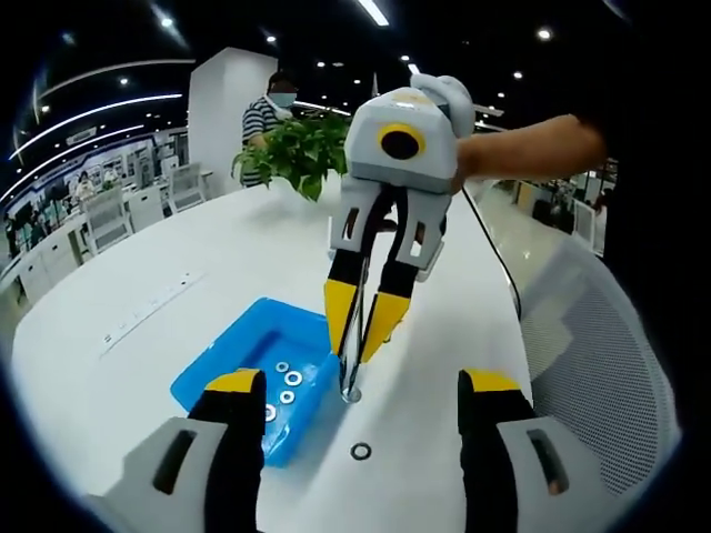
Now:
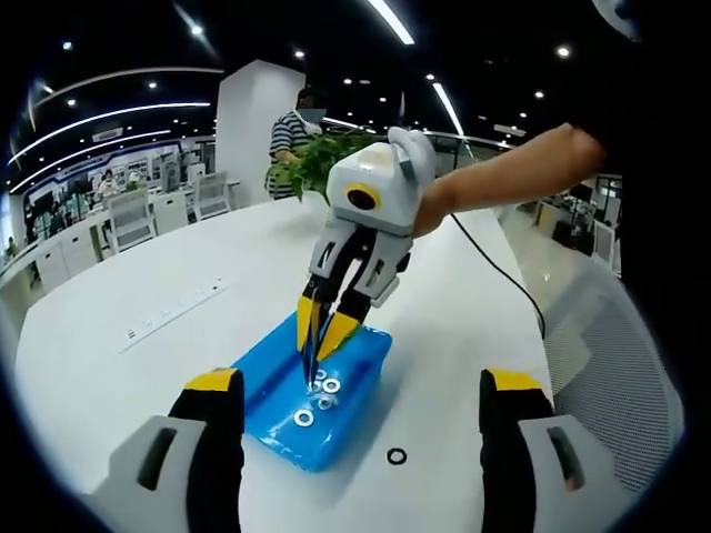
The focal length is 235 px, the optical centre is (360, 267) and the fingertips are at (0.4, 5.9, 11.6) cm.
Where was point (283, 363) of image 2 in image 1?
[249, 355]
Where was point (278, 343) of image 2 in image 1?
[240, 336]
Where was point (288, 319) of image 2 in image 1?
[249, 309]
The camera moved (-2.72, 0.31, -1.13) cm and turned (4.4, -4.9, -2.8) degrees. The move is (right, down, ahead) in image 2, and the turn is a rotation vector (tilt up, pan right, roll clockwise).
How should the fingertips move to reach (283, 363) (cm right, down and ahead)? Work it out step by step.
Same point in image 1: (249, 355)
Lens distortion: too large to triangulate
Estimated depth ≈ 25.5 cm
Right of the camera ≈ -9.2 cm
Down from the camera ≈ 11.5 cm
From the fingertips = (right, down, depth) - fingertips = (-9.2, 11.5, 25.5) - (0.4, 5.9, 11.6) = (-9.6, 5.6, 13.9) cm
Would the fingertips close on that exact spot? no
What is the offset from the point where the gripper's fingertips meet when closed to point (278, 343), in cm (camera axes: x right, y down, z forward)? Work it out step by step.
Same point in image 1: (240, 336)
Lens distortion: too large to triangulate
Estimated depth ≈ 24.7 cm
Right of the camera ≈ -9.4 cm
Down from the camera ≈ 8.7 cm
From the fingertips = (right, down, depth) - fingertips = (-9.4, 8.7, 24.7) - (0.4, 5.9, 11.6) = (-9.8, 2.8, 13.1) cm
Would the fingertips close on that exact spot? no
